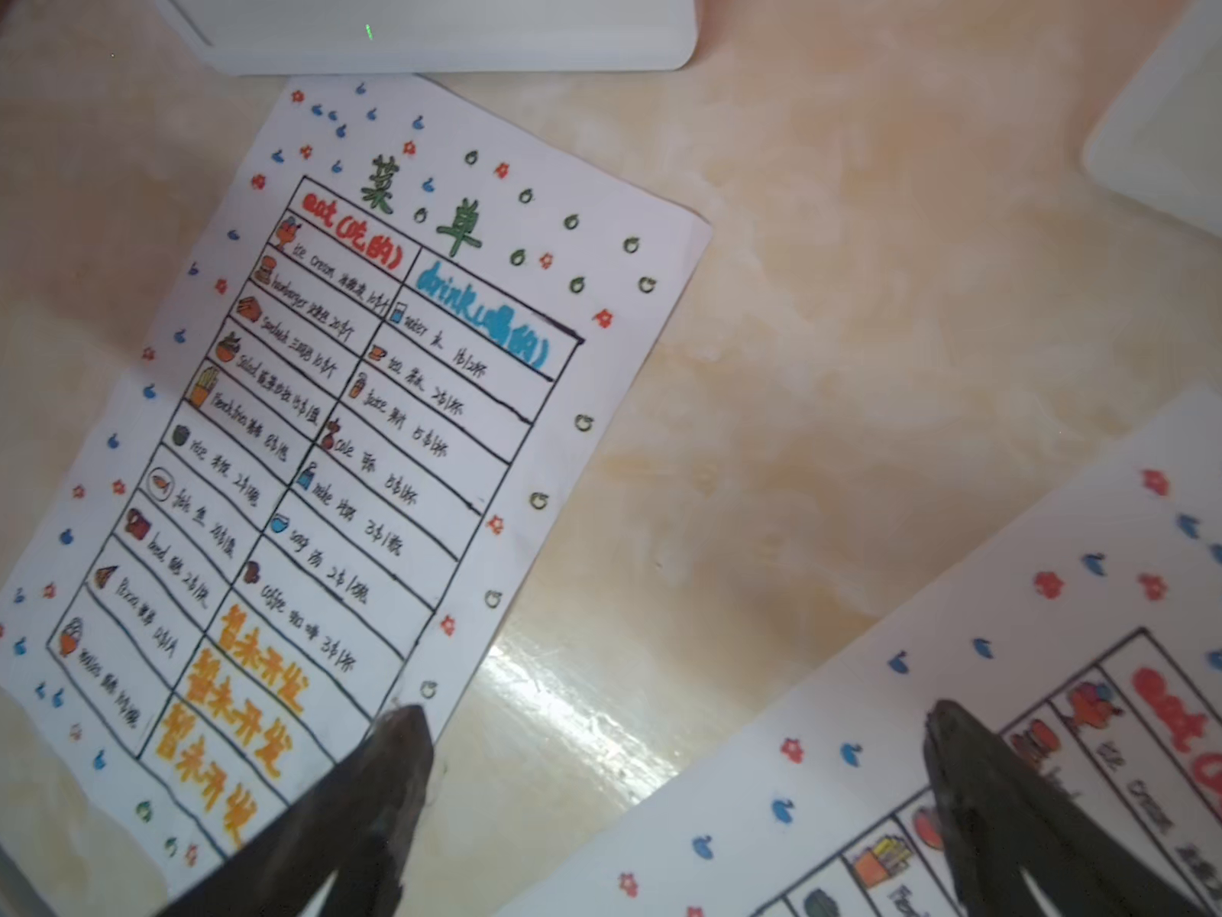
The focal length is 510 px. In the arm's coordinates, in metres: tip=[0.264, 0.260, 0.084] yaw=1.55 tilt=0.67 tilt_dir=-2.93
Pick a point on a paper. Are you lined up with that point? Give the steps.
Paper: pixel (268, 575)
Going straight down, the gripper lands at: (714, 656)
Error right in the image ≈ -0.173 m
Error up in the image ≈ 0.021 m
Image right, in the arm's axes = (cos(yaw), sin(yaw)) = (cos(1.55), sin(1.55)) = (0.021, 1.000)
Image up, in the arm's axes = (-sin(yaw), cos(yaw)) = (-1.000, 0.021)
Move = error right × image right + error up × image up = -0.173 × (0.021, 1.000) + 0.021 × (-1.000, 0.021) = (-0.025, -0.173) m
Target = tip + move = (0.264, 0.260) + (-0.025, -0.173) = (0.239, 0.087) m
Distance to move = √((-0.025)² + (-0.173)²) = 0.175 m
Lined up (within 0.02 m)? 0.175 ≥ 0.02, so no
